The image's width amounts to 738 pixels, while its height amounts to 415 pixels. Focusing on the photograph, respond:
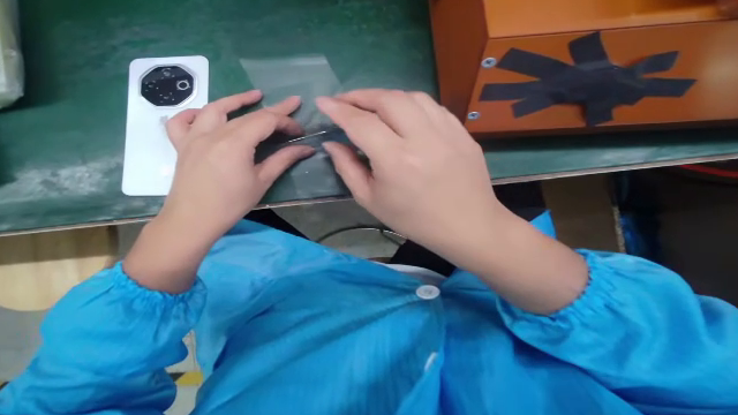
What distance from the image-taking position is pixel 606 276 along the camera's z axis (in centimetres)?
27.0

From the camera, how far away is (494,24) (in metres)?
0.210

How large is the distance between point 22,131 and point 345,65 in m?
0.310

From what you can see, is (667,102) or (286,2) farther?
(286,2)

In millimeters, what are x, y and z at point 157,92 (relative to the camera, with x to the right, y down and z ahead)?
(-186, -135, 286)

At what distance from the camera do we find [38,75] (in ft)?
0.904

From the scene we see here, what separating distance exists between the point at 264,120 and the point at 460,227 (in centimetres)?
15.6

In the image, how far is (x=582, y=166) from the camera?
33.3 centimetres

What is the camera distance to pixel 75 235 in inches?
22.46

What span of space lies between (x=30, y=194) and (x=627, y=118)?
47.3 centimetres

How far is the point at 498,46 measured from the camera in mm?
216

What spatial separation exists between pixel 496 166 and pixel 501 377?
0.630 ft

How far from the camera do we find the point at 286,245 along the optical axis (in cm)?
45.7

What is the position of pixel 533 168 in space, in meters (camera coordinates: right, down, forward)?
(0.128, -0.043, 0.330)

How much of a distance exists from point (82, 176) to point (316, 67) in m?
0.246

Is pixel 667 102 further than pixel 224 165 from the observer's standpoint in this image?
Yes

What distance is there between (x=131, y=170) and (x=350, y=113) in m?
0.209

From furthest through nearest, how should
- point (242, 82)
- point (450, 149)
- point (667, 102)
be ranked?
point (242, 82)
point (667, 102)
point (450, 149)

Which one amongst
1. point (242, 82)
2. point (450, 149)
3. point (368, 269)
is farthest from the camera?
point (368, 269)

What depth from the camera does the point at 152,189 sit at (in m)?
0.291

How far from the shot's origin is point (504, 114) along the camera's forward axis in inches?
10.18

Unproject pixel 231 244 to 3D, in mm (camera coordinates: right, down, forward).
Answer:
(-177, 65, 461)

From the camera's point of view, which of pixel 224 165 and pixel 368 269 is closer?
pixel 224 165
